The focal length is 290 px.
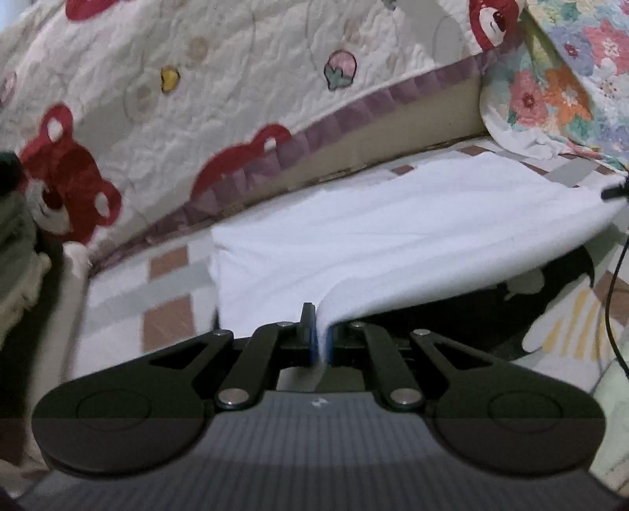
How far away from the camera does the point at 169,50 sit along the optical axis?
358 millimetres

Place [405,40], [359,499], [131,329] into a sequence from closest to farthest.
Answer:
1. [359,499]
2. [131,329]
3. [405,40]

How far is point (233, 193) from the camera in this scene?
511 mm

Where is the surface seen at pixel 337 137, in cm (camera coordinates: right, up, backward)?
(3.3, 19.6, -47.9)

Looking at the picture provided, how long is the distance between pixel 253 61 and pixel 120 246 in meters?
0.384

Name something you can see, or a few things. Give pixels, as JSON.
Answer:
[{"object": "plain white cloth garment", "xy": [393, 235]}]

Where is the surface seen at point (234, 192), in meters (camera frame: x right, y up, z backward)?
(-0.151, 0.107, -0.510)

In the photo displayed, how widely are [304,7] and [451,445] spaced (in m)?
0.535

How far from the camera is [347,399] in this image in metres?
0.062

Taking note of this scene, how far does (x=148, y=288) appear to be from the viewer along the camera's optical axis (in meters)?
0.348

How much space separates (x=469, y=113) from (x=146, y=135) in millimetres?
577

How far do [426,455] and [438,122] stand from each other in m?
0.549

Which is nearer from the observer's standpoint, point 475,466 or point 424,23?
point 475,466

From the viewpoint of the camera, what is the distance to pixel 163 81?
0.370 metres

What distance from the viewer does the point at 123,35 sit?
294mm

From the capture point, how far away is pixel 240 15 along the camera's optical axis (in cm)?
35.0

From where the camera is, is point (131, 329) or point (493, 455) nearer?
point (493, 455)

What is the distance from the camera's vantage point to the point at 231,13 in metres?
0.346
